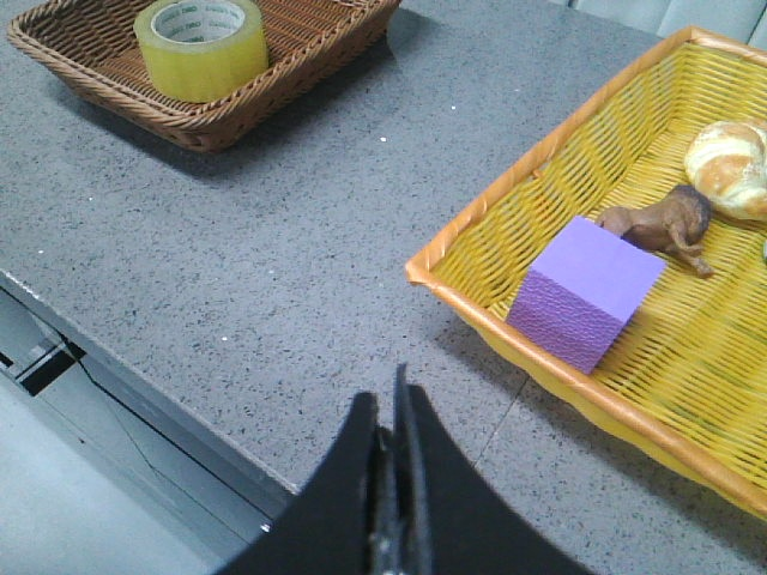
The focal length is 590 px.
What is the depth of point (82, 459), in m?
1.175
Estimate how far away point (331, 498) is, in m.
0.076
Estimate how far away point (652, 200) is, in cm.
47.1
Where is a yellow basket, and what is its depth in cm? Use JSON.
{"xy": [479, 240], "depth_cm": 37.7}
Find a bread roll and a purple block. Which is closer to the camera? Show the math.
Bread roll: at (730, 165), depth: about 43.6 cm
Purple block: at (586, 291), depth: about 32.7 cm
Compare the depths: 32.7 < 43.6
Closer to the camera: purple block
